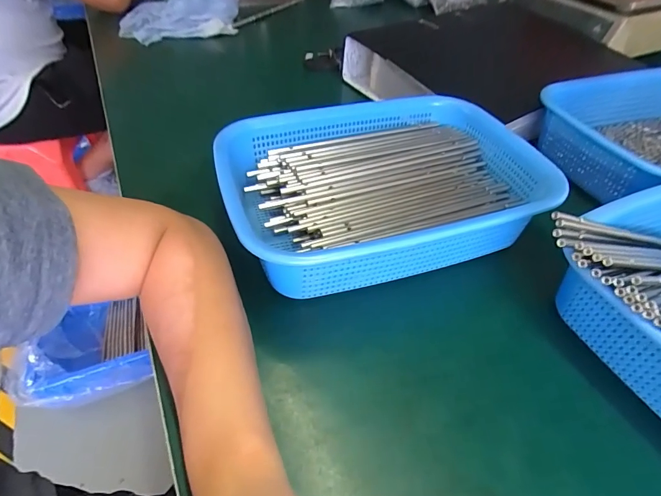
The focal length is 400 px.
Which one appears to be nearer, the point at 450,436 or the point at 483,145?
the point at 450,436

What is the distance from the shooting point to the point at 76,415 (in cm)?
93.1

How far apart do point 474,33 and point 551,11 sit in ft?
0.429

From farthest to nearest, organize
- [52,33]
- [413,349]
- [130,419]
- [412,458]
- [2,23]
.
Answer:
[130,419] → [52,33] → [2,23] → [413,349] → [412,458]

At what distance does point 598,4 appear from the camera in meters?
0.624

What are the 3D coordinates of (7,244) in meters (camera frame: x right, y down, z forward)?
(-0.154, -0.002, 0.189)

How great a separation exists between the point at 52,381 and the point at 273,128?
84.1 centimetres

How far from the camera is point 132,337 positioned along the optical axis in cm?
105.8

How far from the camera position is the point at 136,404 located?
3.184ft

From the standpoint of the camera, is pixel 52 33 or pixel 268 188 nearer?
pixel 268 188

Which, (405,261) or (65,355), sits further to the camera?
(65,355)

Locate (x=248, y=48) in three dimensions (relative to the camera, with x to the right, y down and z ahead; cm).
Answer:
(-15.4, -37.7, 75.2)

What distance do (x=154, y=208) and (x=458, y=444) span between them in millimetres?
266

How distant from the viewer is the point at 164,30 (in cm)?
68.1

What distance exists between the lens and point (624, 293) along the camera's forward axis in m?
0.249

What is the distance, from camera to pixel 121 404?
964 millimetres

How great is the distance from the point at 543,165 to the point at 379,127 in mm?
175

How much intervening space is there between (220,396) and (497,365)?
0.206m

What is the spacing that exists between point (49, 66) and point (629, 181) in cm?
101.0

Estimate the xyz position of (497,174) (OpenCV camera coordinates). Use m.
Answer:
(0.172, -0.076, 0.410)

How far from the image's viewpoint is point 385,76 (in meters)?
0.578

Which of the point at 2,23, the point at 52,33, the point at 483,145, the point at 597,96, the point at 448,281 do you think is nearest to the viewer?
the point at 448,281

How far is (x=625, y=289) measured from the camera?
0.813 feet
